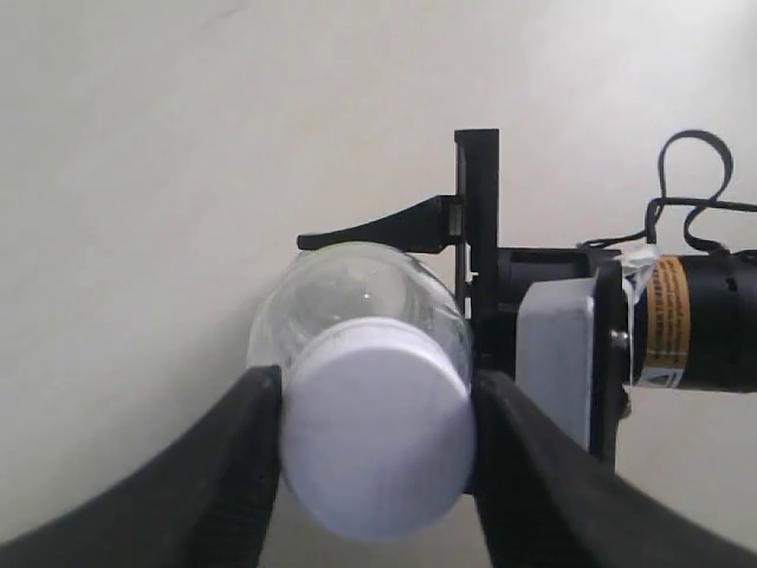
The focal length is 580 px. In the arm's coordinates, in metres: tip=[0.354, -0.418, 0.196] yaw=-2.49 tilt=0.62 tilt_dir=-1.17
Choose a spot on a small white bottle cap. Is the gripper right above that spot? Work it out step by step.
Small white bottle cap: pixel (380, 426)
Going straight down, the gripper lands at: (309, 405)
Offset right in the picture: about -0.005 m, after correcting for the viewing angle (in raw pixels, the point is right of the landing spot)
Offset up in the picture: about -0.001 m
Picture right, in the arm's axes = (cos(yaw), sin(yaw)) = (cos(-2.49), sin(-2.49)) = (-0.795, -0.606)
Picture up, in the arm's axes = (-sin(yaw), cos(yaw)) = (0.606, -0.795)
Move = offset right * picture right + offset up * picture up = -0.005 * (-0.795, -0.606) + (-0.001) * (0.606, -0.795) = (0.003, 0.004) m
New position = tip + move = (0.354, -0.418) + (0.003, 0.004) = (0.357, -0.414) m
Length of the move = sqrt(0.003^2 + 0.004^2) = 0.005 m
Lined up (within 0.02 m)? 0.005 < 0.02, so yes
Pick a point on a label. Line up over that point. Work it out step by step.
Label: pixel (668, 304)
Going straight down, the gripper lands at: (309, 405)
Offset right in the picture: about 0.121 m
Offset up in the picture: about 0.038 m
Picture right, in the arm's axes = (cos(yaw), sin(yaw)) = (cos(-2.49), sin(-2.49)) = (-0.795, -0.606)
Picture up, in the arm's axes = (-sin(yaw), cos(yaw)) = (0.606, -0.795)
Move = offset right * picture right + offset up * picture up = 0.121 * (-0.795, -0.606) + 0.038 * (0.606, -0.795) = (-0.073, -0.104) m
New position = tip + move = (0.354, -0.418) + (-0.073, -0.104) = (0.281, -0.522) m
Length of the move = sqrt((-0.073)^2 + (-0.104)^2) = 0.127 m
Lined up to begin with (within 0.02 m)? 0.127 >= 0.02, so no
